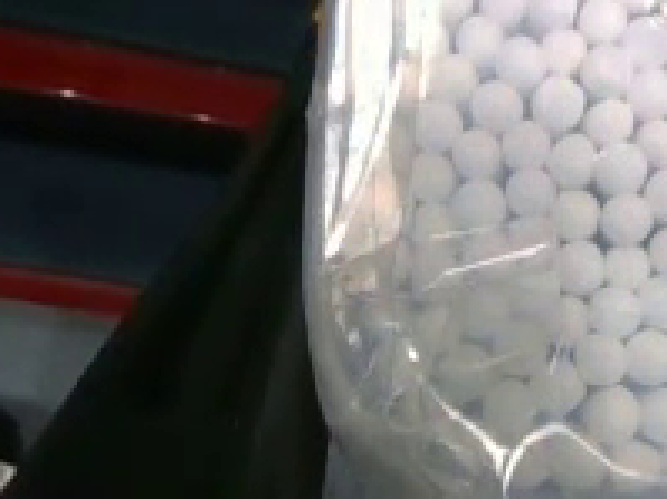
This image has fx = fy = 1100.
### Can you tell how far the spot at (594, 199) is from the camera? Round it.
3 inches.

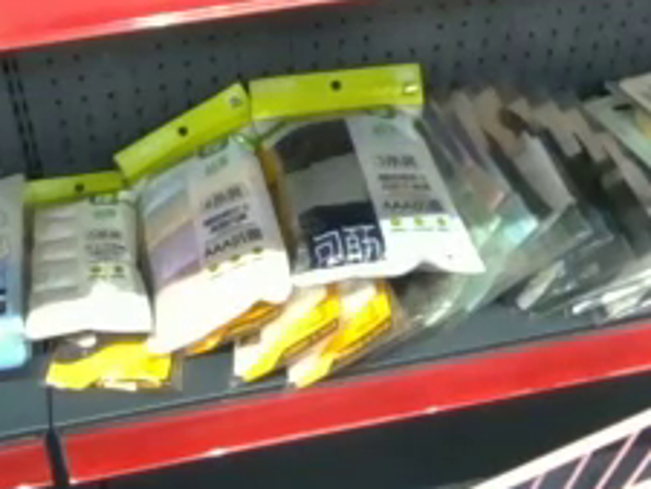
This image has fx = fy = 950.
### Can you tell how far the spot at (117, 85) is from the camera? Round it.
33 inches.

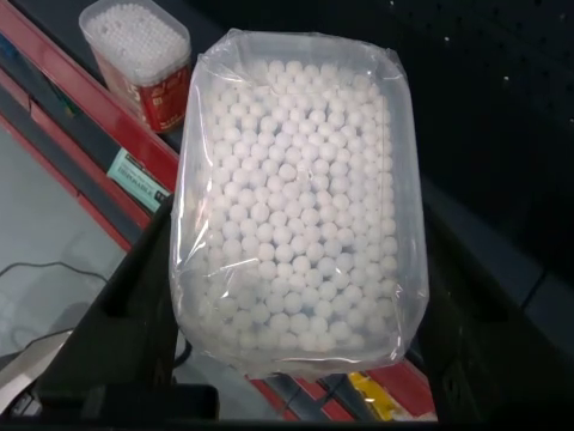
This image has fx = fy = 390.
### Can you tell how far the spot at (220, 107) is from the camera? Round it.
4 inches.

